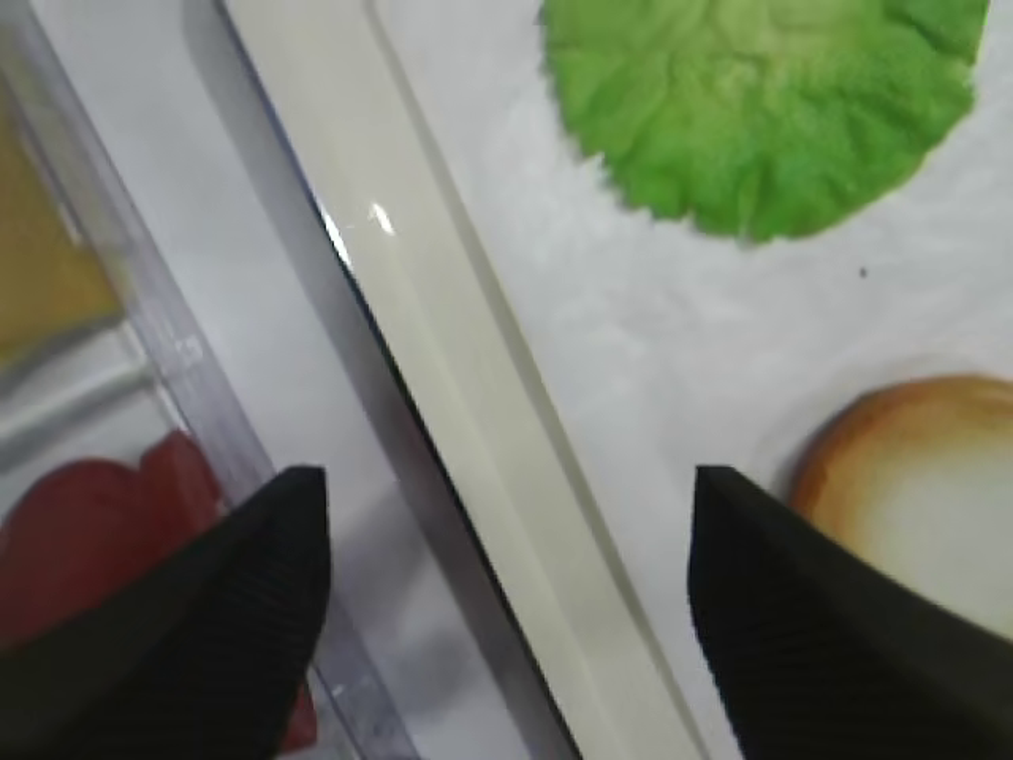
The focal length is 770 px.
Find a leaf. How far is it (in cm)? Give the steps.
Pixel: (760, 94)
Edges: (562, 121), (959, 121)
Span in the image = 959 - 562 = 397 px
Physical span ≈ 10.6 cm
Depth = focal length · physical span / span in the image = 770 · 10.6 / 397 = 20.6 cm
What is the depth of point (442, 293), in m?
0.22
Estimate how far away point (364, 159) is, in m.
0.22
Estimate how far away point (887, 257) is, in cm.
21.7
